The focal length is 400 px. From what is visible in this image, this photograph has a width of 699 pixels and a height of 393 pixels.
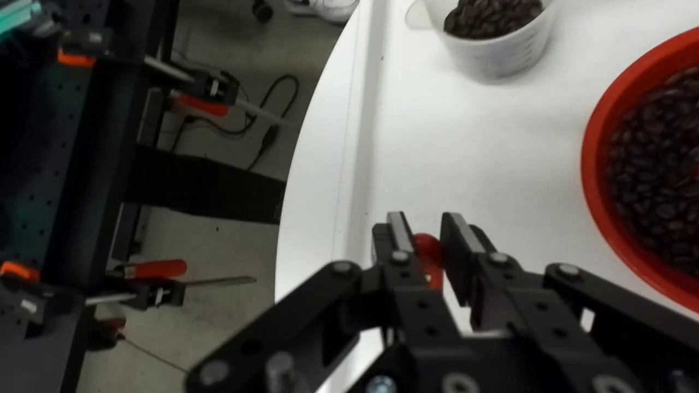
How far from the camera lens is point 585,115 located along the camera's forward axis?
288 mm

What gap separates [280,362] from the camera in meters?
0.084

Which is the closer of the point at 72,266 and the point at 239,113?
the point at 72,266

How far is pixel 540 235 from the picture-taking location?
0.952 feet

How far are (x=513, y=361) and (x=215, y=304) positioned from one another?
4.690 ft

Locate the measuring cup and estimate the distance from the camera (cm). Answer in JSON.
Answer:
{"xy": [494, 57], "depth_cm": 26.8}

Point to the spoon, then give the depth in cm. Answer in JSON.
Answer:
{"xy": [428, 248], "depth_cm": 16.3}

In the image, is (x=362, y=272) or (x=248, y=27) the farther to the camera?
(x=248, y=27)

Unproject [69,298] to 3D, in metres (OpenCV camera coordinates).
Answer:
(-0.207, 0.075, 0.298)

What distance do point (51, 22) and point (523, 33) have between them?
1.269 ft

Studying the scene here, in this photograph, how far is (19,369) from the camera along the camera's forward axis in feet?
1.137

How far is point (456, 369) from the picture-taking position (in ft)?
0.246

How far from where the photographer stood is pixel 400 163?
0.335 meters

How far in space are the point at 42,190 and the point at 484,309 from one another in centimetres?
37.2

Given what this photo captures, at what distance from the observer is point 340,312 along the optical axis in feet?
0.366

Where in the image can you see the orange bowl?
[594,164]

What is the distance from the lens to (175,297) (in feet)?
1.202

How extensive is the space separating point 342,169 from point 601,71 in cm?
20.3

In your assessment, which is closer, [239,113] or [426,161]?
[426,161]

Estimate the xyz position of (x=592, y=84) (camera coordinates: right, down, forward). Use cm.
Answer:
(17.5, -8.1, 28.8)
